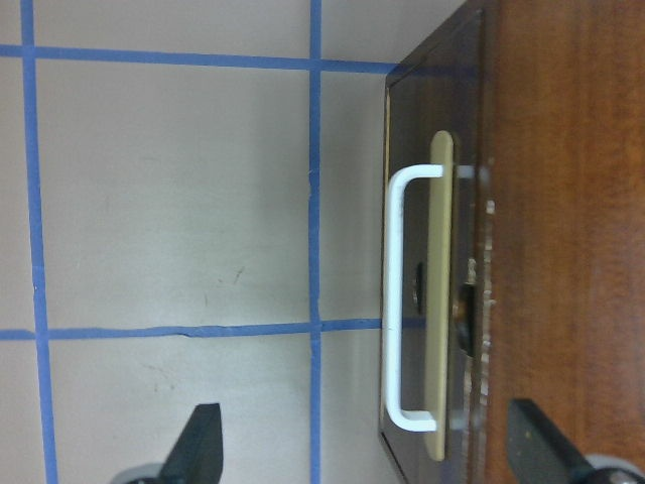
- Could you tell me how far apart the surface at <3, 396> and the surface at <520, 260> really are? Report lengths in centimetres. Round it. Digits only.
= 44
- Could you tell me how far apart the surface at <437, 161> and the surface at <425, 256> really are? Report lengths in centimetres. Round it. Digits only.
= 6
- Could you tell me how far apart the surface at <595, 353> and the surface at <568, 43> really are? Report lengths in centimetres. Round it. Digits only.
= 16
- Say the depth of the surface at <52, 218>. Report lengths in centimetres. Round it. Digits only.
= 40
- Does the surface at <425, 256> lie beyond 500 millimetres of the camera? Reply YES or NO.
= NO.
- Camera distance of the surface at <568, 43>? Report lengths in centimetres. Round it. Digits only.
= 23
